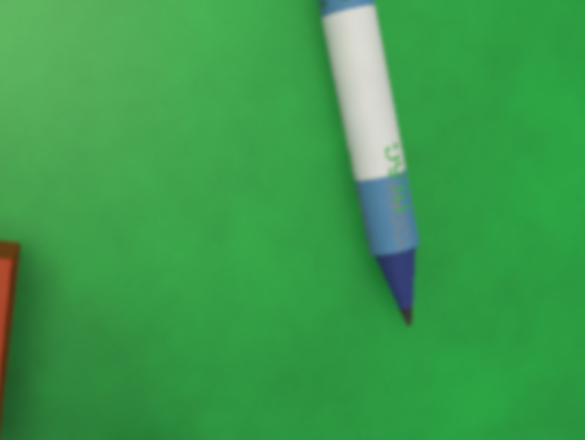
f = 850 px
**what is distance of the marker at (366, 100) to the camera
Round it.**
Approximately 23 cm

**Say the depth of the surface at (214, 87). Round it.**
Approximately 23 cm

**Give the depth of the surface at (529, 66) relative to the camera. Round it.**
Approximately 25 cm

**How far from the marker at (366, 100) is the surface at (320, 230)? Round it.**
Approximately 4 cm

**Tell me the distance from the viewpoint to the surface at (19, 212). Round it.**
Approximately 22 cm

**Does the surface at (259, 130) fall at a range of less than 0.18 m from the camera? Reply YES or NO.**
NO

